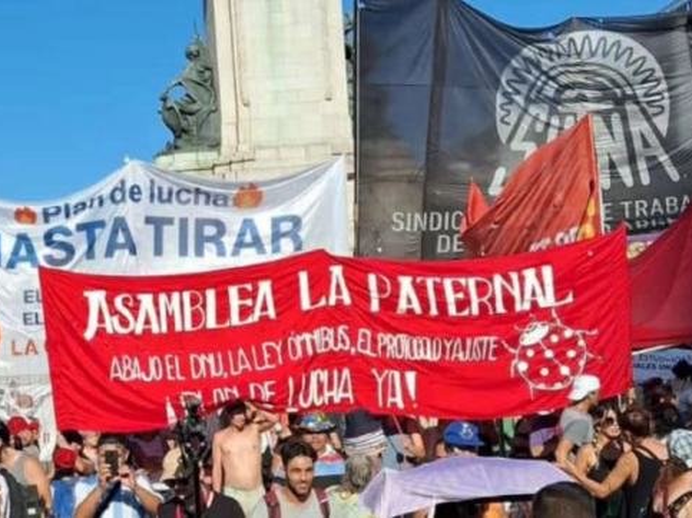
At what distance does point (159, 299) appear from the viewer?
10.2 meters

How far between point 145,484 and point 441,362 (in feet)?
6.41

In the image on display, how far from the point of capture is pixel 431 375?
10.3 metres

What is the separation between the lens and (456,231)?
14998 mm

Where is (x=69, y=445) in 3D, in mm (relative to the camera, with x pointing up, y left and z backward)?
(-1236, 1829, -12255)

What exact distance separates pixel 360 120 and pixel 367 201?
0.64m

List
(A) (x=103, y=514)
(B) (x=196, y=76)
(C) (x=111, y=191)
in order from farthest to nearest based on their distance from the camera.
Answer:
1. (B) (x=196, y=76)
2. (C) (x=111, y=191)
3. (A) (x=103, y=514)

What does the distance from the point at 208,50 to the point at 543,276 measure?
17840 mm

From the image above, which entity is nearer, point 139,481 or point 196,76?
point 139,481

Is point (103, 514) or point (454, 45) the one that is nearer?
point (103, 514)

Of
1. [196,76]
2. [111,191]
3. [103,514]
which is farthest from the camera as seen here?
[196,76]

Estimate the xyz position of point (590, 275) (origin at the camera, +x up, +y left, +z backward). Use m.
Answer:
(-0.09, -1.39, -10.55)

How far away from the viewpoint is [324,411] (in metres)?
10.2

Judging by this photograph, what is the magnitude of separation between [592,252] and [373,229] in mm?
4389

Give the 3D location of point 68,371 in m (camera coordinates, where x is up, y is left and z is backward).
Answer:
(-0.61, 1.52, -10.11)

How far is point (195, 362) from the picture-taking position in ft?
33.2

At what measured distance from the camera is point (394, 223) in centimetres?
1486

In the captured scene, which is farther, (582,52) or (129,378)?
(582,52)

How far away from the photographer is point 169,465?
9917 millimetres

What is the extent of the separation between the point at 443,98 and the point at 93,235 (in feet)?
9.95

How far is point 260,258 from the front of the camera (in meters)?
14.5

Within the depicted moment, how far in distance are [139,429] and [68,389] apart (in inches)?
17.7

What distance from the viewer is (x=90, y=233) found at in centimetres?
1447
